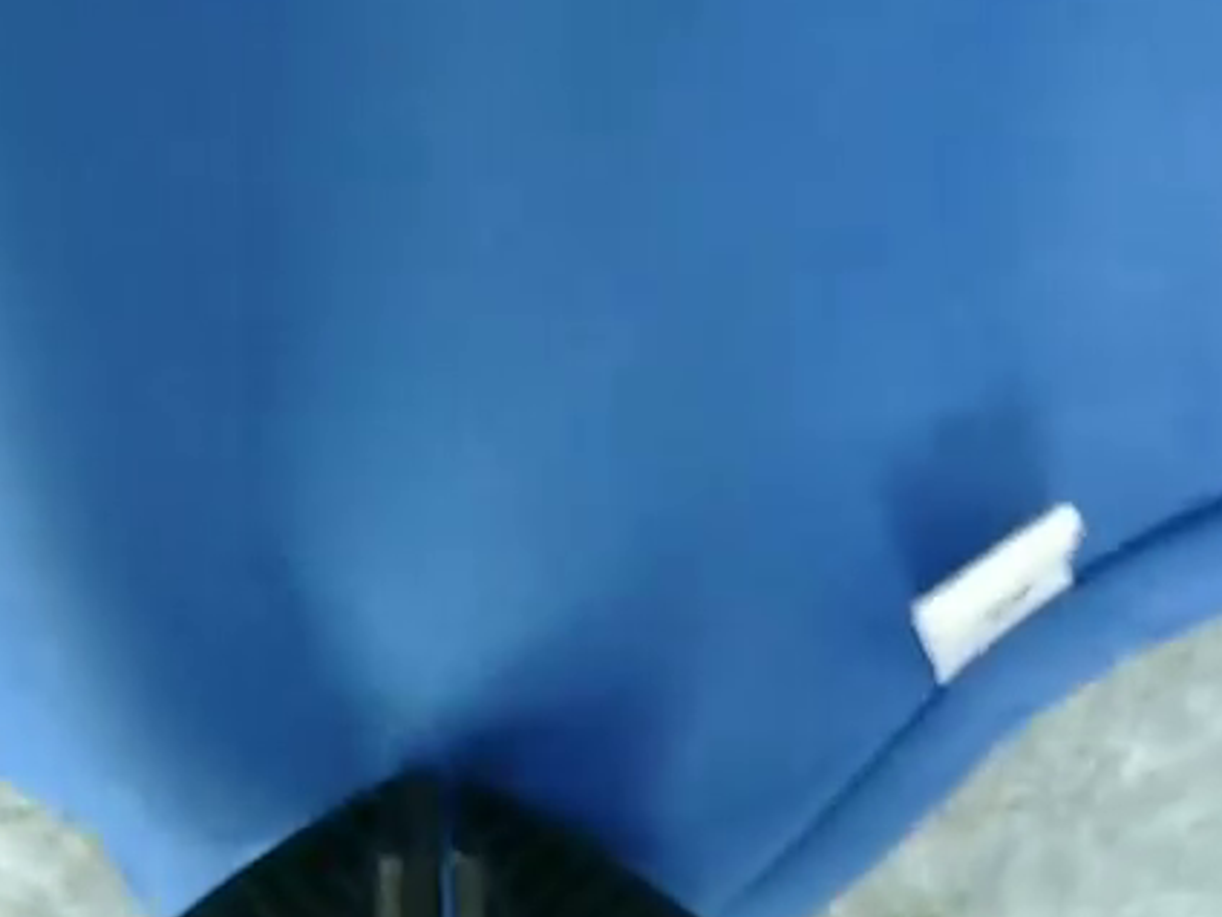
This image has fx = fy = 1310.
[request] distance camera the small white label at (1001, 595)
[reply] Roughly 12.3 centimeters from the viewpoint.
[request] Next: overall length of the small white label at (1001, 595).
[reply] Best guess, 1.9 centimeters.
